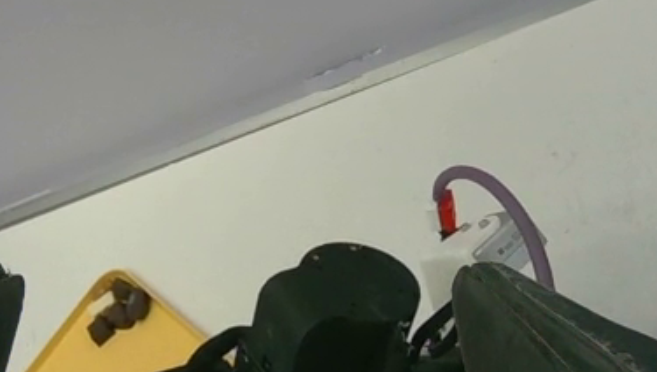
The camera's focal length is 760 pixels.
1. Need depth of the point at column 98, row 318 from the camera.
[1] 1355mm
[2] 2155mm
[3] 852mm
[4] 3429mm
[3] 852mm
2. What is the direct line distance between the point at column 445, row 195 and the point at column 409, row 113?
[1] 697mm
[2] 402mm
[2] 402mm
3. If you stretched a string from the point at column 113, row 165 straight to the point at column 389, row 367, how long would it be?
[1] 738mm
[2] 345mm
[1] 738mm
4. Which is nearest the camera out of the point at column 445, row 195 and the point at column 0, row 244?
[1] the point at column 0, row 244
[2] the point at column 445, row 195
[2] the point at column 445, row 195
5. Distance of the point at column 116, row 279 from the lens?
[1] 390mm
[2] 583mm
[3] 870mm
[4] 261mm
[3] 870mm
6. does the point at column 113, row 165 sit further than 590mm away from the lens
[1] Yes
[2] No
[1] Yes
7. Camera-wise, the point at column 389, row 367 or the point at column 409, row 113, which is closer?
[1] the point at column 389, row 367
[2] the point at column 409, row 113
[1] the point at column 389, row 367
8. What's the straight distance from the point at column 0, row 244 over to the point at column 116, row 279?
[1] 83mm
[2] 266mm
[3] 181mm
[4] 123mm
[2] 266mm
